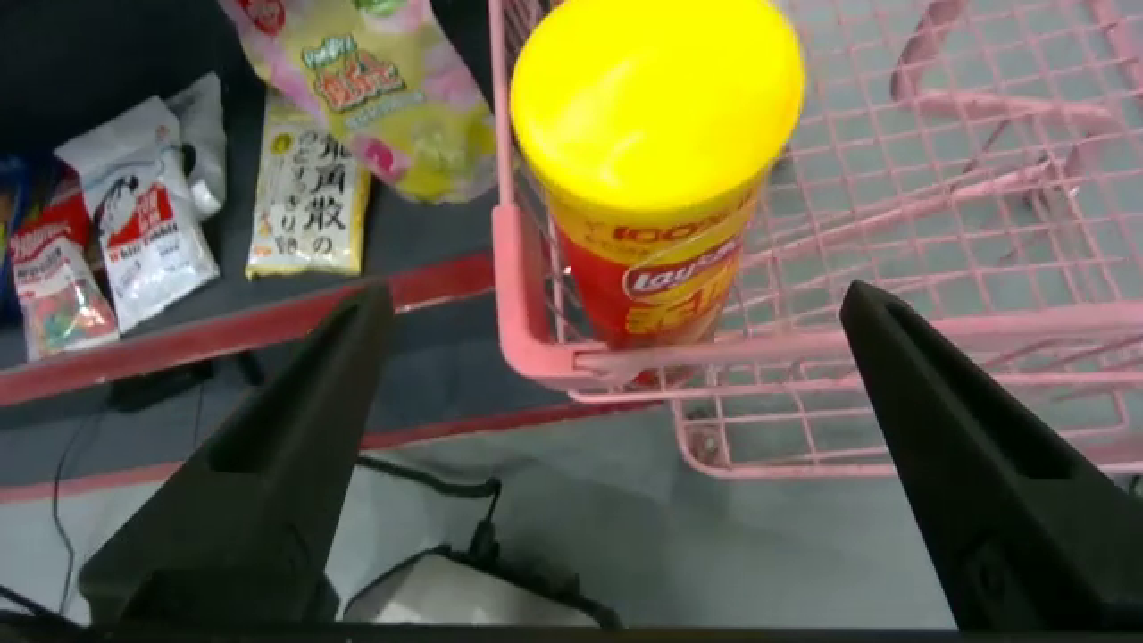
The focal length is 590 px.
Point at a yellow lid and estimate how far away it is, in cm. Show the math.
Position in the image: (661, 81)
Edge pixels: (511, 107), (799, 107)
Apparent size = 799 − 511 = 288 px
Actual size ≈ 6.5 cm
Depth = focal length × actual size / apparent size = 590 × 6.5 / 288 = 13.3 cm
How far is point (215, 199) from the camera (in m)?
0.614
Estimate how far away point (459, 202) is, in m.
0.536
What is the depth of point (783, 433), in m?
0.826
